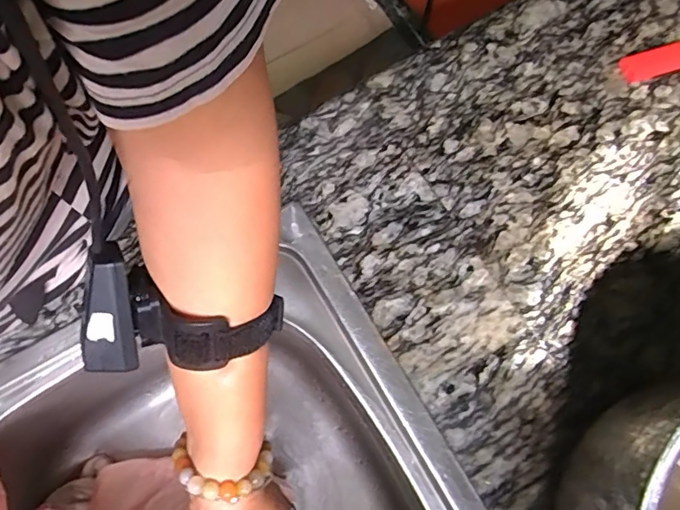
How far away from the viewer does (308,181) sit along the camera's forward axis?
43.6 centimetres

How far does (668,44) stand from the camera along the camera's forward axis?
468 millimetres

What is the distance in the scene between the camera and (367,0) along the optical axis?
1361 millimetres

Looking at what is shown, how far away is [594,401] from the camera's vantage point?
1.276 ft

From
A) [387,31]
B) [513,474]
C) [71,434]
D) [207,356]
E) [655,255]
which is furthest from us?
[387,31]

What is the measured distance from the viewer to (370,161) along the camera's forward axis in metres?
0.443

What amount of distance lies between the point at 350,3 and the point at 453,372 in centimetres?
123.1

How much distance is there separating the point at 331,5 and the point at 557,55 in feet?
3.518

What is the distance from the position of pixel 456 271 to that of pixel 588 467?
0.159m

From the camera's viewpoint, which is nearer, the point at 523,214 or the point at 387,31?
the point at 523,214

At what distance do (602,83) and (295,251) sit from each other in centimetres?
30.1

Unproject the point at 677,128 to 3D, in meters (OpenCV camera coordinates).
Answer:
(0.279, -0.105, 0.453)

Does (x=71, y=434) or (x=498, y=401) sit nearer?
(x=498, y=401)

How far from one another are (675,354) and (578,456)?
4.33 inches

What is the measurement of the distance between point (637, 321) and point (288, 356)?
0.983 feet

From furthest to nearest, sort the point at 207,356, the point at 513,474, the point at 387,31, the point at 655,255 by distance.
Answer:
the point at 387,31
the point at 655,255
the point at 513,474
the point at 207,356

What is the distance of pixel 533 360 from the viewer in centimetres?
40.1

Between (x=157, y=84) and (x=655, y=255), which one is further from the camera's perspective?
(x=655, y=255)

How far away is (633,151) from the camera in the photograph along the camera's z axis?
447 mm

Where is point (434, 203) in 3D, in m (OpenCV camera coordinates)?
(0.076, -0.042, 0.433)

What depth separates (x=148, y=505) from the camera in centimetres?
45.5

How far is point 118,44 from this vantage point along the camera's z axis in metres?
0.167

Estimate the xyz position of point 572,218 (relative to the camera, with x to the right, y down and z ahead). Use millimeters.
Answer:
(185, -29, 431)
